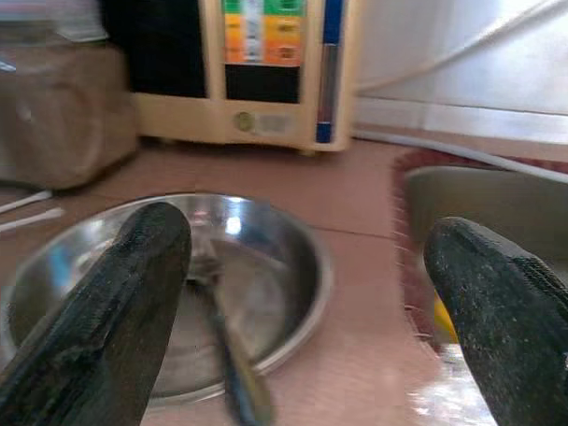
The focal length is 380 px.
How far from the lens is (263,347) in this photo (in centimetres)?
19.6

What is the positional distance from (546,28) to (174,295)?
508 mm

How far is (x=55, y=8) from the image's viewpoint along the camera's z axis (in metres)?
0.27

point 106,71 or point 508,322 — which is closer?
point 508,322

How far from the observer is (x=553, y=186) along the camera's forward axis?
40.6 cm

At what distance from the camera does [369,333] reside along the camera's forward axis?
0.21 m

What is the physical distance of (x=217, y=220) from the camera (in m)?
0.26

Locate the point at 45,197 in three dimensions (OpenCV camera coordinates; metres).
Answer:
(-0.193, -0.012, 0.305)

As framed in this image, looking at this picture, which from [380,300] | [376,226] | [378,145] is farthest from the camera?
[378,145]

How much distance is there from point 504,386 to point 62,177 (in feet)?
1.05

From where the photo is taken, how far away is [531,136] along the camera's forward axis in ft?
1.55

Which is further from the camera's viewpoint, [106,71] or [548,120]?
[548,120]

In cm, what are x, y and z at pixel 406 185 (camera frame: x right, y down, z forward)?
(13.4, -3.0, 40.9)

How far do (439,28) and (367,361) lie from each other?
0.40 metres

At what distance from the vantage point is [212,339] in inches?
7.83

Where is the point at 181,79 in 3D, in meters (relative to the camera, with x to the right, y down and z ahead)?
(-0.093, -0.121, 0.342)

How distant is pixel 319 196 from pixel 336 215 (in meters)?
0.03

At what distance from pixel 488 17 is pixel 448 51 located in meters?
0.05

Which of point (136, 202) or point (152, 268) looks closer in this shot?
point (152, 268)

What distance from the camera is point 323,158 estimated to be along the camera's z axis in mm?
400

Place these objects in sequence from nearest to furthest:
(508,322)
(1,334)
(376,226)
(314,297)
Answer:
(508,322) < (1,334) < (314,297) < (376,226)

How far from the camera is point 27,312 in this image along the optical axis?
17.7 centimetres

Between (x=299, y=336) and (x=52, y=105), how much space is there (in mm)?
240
